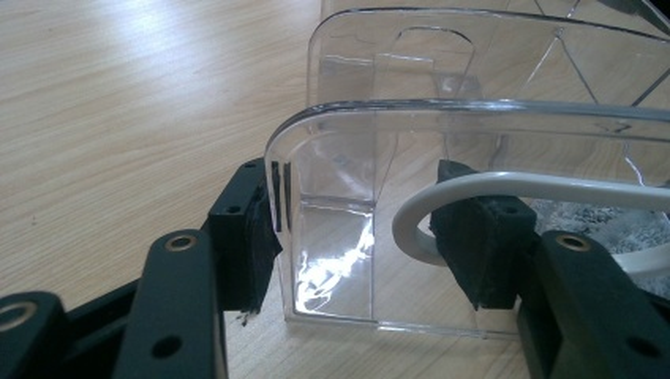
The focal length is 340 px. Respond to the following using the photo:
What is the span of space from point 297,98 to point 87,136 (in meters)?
0.155

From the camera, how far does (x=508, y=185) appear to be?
8.3 centimetres

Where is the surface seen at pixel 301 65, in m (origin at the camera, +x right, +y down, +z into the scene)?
(-0.029, -0.111, 0.306)

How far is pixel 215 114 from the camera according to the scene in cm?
26.2

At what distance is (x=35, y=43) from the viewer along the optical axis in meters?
0.300

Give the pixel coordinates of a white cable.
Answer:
[504,190]

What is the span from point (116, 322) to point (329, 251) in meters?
0.140

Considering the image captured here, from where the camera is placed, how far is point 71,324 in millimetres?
63

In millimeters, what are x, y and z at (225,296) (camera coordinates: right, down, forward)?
(-27, 27, 84)

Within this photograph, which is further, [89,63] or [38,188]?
[89,63]

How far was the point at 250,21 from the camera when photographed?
345 mm

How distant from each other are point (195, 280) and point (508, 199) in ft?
0.237

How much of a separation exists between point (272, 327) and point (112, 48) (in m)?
0.289

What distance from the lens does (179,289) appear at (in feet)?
0.202

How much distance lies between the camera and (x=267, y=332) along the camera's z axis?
17.2 centimetres

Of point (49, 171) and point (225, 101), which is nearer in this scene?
point (49, 171)

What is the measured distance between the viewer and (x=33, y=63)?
0.932ft
